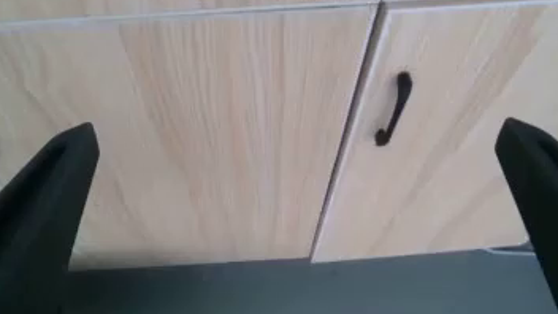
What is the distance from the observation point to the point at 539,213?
4.16 inches

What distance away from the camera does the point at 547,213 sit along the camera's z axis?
10.3cm

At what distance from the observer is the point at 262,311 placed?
3.735 feet

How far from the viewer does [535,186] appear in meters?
0.11

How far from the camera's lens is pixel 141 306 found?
1.13 meters

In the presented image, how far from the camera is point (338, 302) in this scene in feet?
3.78

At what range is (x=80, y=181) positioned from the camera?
4.39 inches

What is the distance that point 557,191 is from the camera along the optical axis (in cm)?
9.8

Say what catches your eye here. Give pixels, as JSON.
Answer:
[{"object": "cabinet doors", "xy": [233, 127]}]
